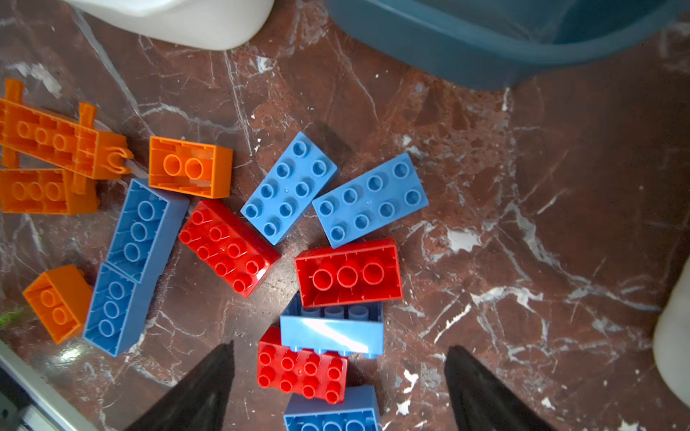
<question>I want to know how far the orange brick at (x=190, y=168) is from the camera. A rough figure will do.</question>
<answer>Approximately 16 centimeters.</answer>
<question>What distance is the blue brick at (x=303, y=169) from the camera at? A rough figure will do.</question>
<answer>It's about 15 centimeters away.</answer>
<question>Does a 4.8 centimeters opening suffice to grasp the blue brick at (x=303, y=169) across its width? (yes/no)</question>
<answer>yes</answer>
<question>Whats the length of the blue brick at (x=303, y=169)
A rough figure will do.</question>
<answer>That's around 6 centimeters.</answer>
